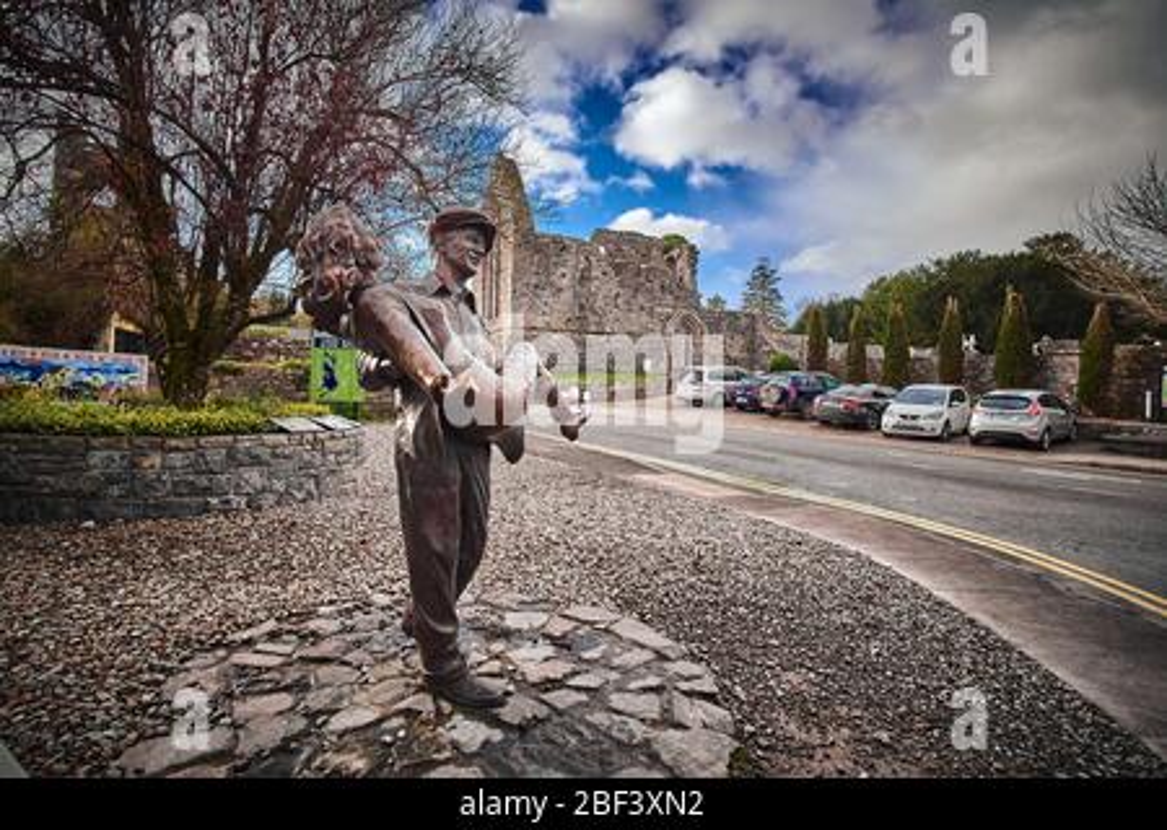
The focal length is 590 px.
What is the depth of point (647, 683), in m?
2.94
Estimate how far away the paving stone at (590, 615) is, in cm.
383.4
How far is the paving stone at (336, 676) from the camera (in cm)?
293.4
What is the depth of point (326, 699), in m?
2.71
